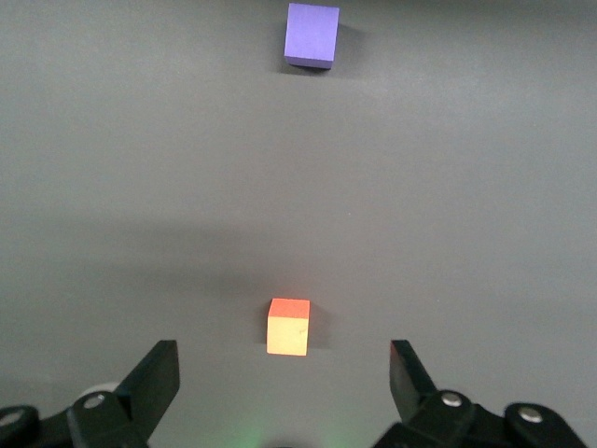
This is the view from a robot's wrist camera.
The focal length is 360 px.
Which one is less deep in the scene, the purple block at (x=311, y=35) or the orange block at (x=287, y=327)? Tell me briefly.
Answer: It's the purple block.
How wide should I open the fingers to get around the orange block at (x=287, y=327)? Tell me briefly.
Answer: About 61 mm.
